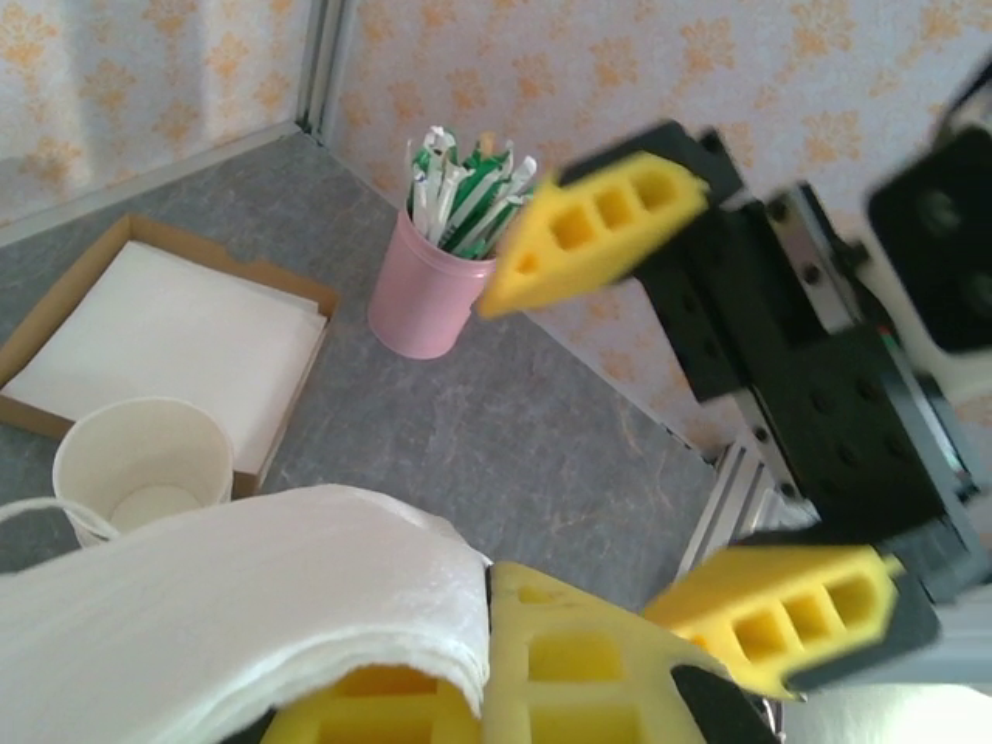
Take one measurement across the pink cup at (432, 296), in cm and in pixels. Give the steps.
Actual span: about 10.1 cm
Edge pixels: (380, 271), (469, 315)
Span in the image = sqrt((469 - 380)^2 + (315 - 271)^2) = 99 px
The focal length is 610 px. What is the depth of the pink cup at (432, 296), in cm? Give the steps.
Depth = focal length * actual span / span in the image = 610 * 10.1 / 99 = 62.2 cm
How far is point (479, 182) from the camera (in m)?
0.545
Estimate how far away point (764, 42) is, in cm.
53.9
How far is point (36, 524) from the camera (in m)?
0.453
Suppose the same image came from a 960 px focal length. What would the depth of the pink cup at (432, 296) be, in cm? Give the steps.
Depth = focal length * actual span / span in the image = 960 * 10.1 / 99 = 97.9 cm
